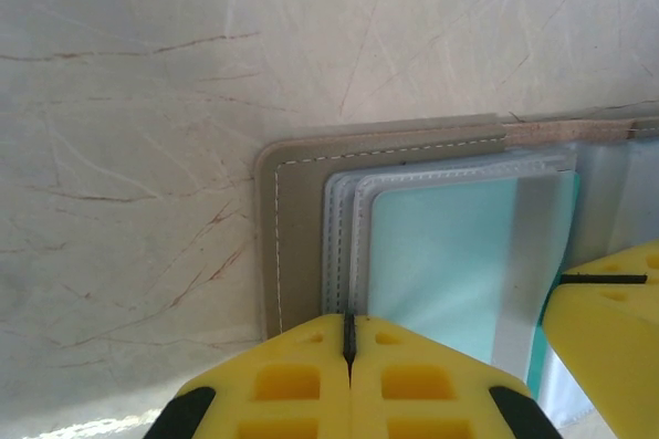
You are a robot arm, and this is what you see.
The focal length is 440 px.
1. To line the hand up with the card holder near (296, 241), how far left or right, and how far up or down in millimetres?
Roughly 11 mm left and 21 mm up.
2. What's the depth to the card holder near (296, 241) in millimetres?
Depth: 89 mm.
